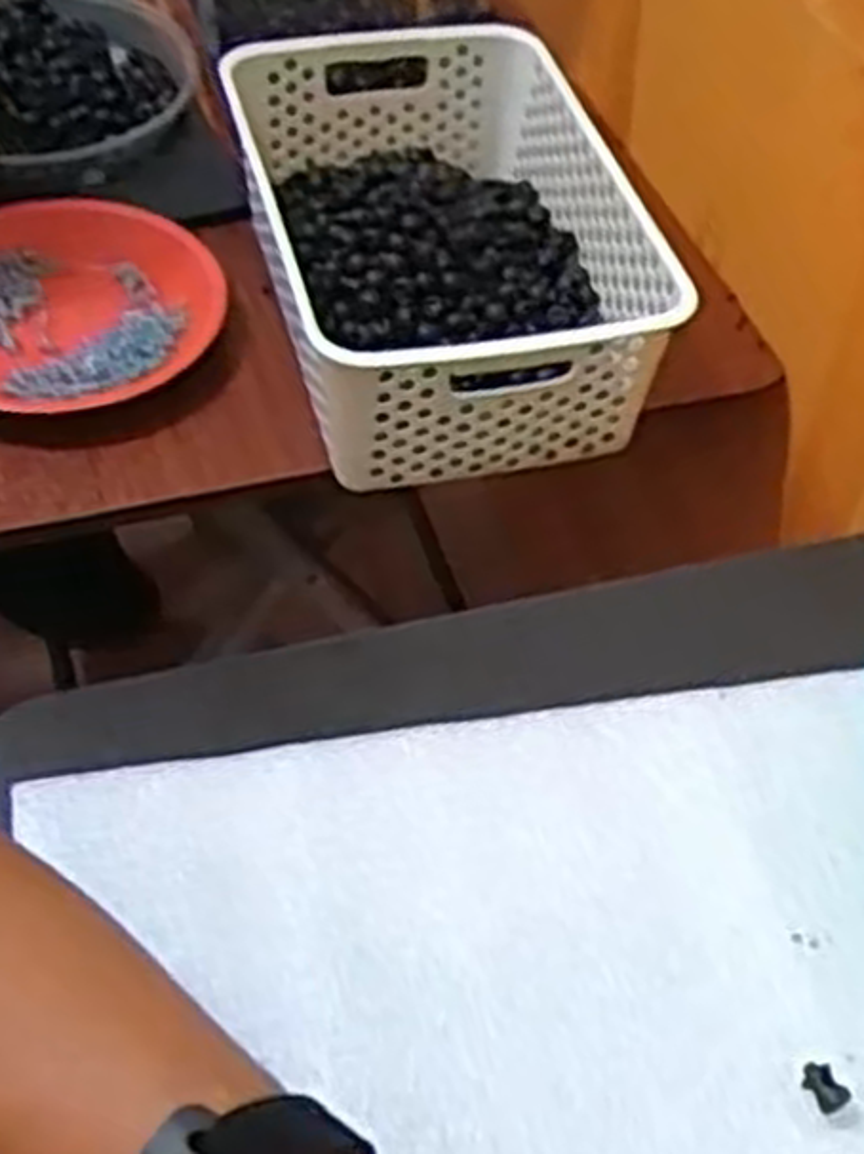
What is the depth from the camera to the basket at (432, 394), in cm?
85.0
